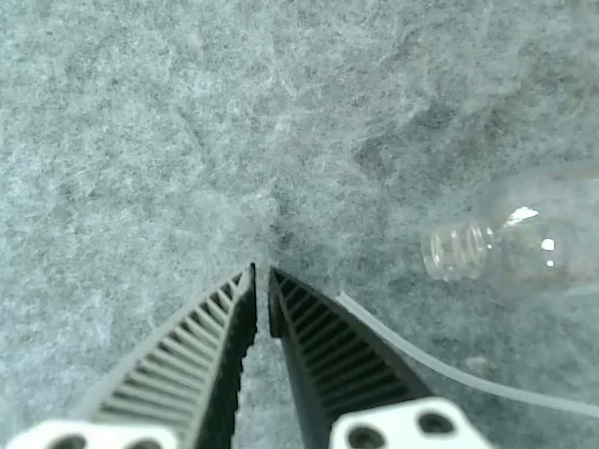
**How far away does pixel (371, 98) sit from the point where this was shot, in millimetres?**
Approx. 165 millimetres

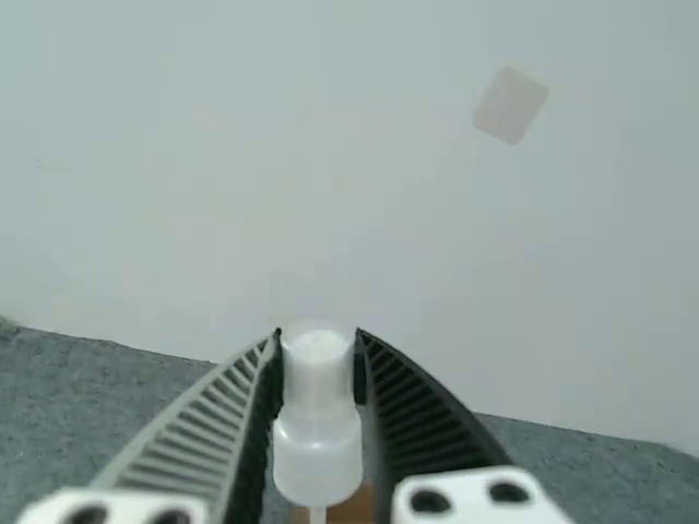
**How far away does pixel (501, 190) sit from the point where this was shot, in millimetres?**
Approx. 499 millimetres

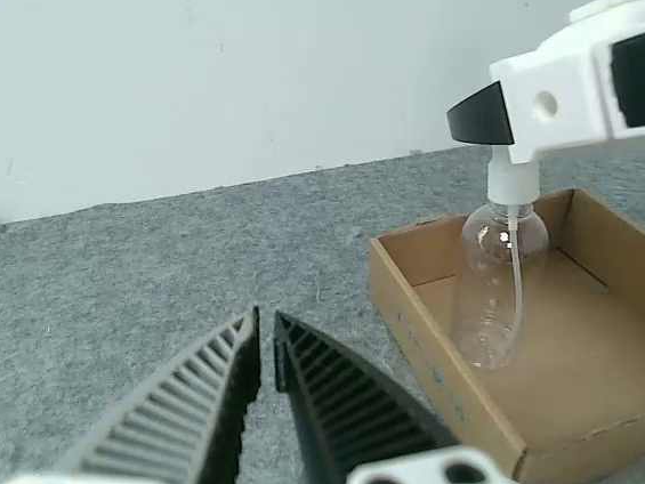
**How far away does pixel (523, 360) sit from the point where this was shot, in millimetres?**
Approx. 268 millimetres

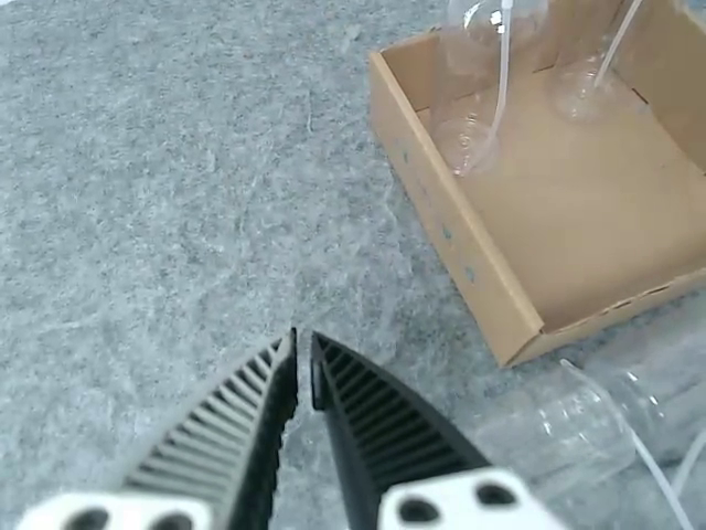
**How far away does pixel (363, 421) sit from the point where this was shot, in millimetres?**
Approx. 97 millimetres

